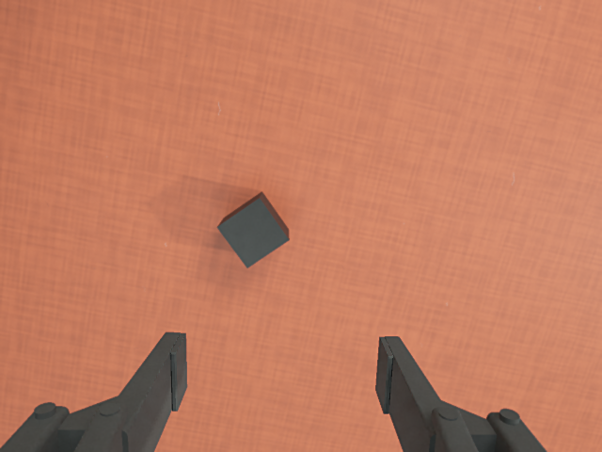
**Question:** which is nearer, the cube near (x=254, y=230) or the spot at pixel (x=15, y=362)
**Answer:** cube near (x=254, y=230)

**Question:** which is nearer, the spot at pixel (x=105, y=327) or the spot at pixel (x=246, y=234)
**Answer:** spot at pixel (x=246, y=234)

**Question:** Need depth of the spot at pixel (x=479, y=168) from the camera. [meters] No need to be exact.
**Answer:** 0.27

**Question:** how far is the cube near (x=254, y=230) from the spot at pixel (x=479, y=168) in real life
[meters] No need to be exact.
**Answer:** 0.14

**Question:** distance from camera to the spot at pixel (x=600, y=179)? [meters] No need to be exact.
**Answer:** 0.28

**Question:** Camera-to-spot at pixel (x=521, y=264) range? [meters] No need to be exact.
**Answer:** 0.29

**Question:** distance from camera to the spot at pixel (x=374, y=276)? [meters] No need to be exact.
**Answer:** 0.29

**Question:** Roughly how far is the spot at pixel (x=105, y=327) from the spot at pixel (x=374, y=276) in the actual scene? [meters] No need to be exact.
**Answer:** 0.18

